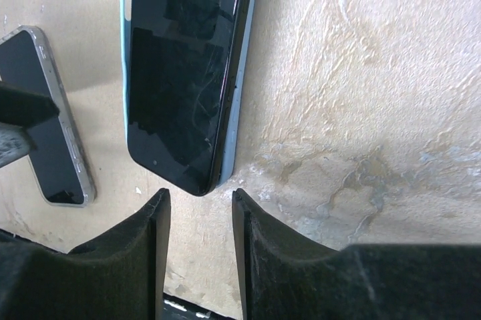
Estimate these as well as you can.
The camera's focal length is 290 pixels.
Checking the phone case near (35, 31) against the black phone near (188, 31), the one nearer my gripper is the black phone.
